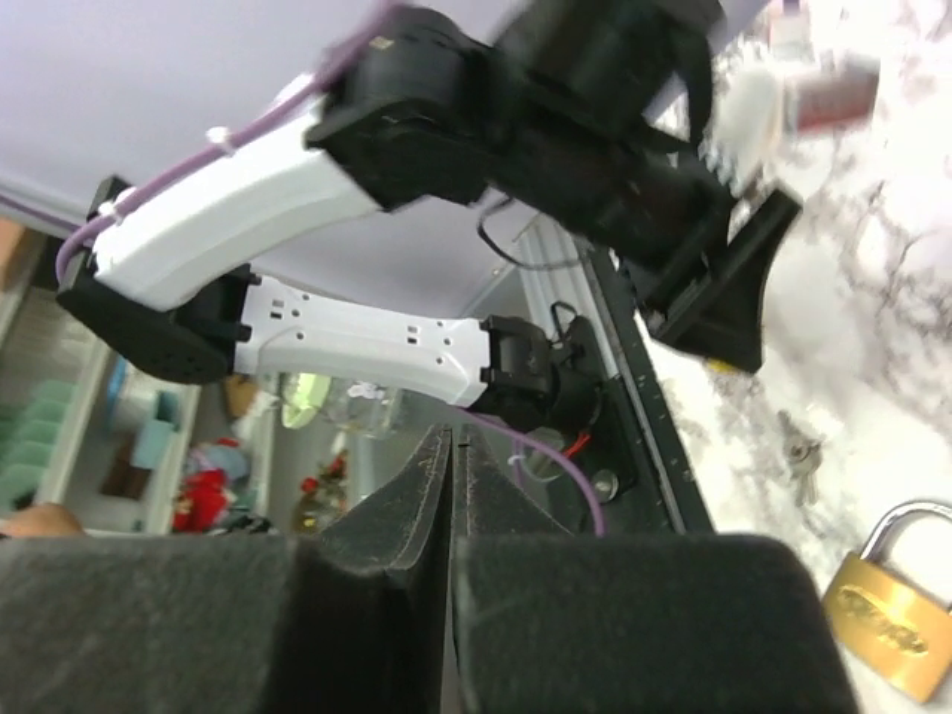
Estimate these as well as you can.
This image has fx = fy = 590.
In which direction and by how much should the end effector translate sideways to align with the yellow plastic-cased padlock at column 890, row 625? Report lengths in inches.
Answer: Roughly 9.3 inches right for the yellow plastic-cased padlock at column 890, row 625.
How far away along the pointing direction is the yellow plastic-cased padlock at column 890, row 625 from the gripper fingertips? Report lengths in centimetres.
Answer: Approx. 1.2 centimetres.
